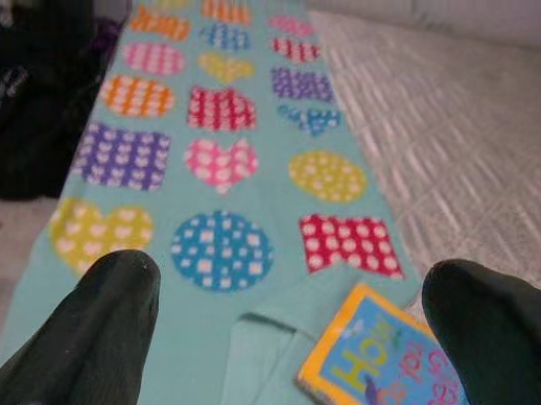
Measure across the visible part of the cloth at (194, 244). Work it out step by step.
True size ≈ 36.1 cm
Edges: (65, 191), (339, 304)
Apparent size = sqrt((339 - 65)^2 + (304 - 191)^2) = 296 px
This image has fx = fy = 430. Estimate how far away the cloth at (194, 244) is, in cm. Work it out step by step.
Depth = focal length * true size / apparent size = 430 * 36.1 / 296 = 52.4 cm
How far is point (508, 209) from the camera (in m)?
0.715
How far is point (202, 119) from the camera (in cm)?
71.3
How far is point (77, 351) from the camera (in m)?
0.062
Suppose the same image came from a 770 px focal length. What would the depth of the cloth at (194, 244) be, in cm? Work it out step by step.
Depth = focal length * true size / apparent size = 770 * 36.1 / 296 = 93.9 cm
